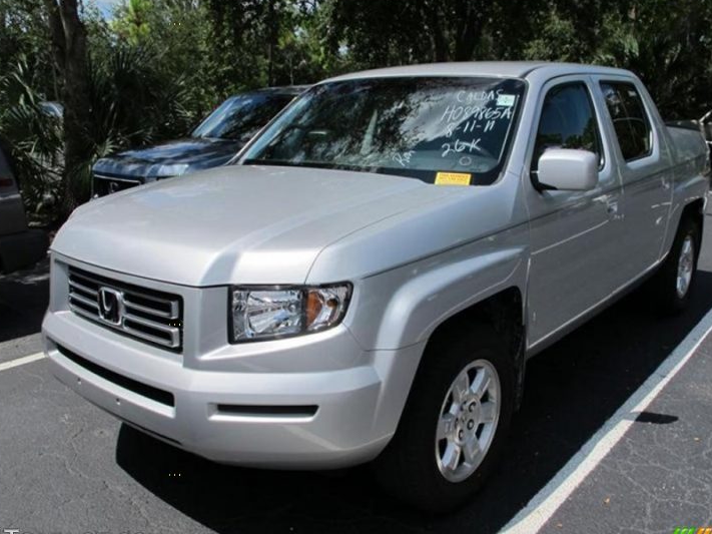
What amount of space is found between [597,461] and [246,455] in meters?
1.89

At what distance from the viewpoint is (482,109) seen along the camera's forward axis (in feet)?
11.6

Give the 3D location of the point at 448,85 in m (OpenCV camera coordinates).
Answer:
(0.49, -0.96, 3.78)

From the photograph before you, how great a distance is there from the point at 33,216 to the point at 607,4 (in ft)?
38.2

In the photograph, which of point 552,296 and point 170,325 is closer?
point 170,325

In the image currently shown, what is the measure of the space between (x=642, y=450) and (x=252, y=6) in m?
11.9

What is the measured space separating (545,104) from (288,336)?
2.00 meters

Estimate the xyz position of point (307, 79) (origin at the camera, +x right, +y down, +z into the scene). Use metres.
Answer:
(-2.26, -8.81, 33.82)

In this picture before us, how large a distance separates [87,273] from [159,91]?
25.4ft

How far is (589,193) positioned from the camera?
379cm

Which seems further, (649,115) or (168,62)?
(168,62)

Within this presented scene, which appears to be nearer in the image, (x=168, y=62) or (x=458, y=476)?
(x=458, y=476)

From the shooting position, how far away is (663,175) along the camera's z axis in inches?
192

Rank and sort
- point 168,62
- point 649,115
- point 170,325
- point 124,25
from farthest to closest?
1. point 124,25
2. point 168,62
3. point 649,115
4. point 170,325

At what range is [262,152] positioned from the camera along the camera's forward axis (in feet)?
13.3

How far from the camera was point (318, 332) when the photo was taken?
8.11 ft

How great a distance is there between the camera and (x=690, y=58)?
64.5 ft

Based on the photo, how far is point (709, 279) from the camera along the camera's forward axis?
6923 mm

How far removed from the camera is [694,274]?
598cm

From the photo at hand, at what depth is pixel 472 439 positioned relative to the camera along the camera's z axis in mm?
3080

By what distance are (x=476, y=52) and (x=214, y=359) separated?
1692 centimetres

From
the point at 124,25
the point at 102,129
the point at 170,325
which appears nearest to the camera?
the point at 170,325

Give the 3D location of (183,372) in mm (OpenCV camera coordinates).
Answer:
(-606, 370, 2528)
